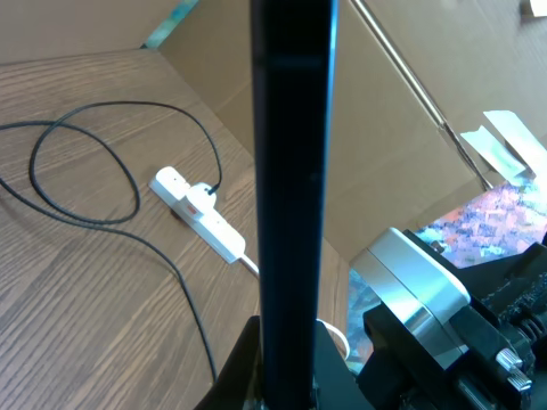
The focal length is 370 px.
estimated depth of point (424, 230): 102.6 centimetres.
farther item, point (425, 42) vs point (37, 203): Point (425, 42).
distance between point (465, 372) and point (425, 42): 84.8 centimetres.
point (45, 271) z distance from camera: 43.1 centimetres.
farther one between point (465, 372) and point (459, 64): Point (459, 64).
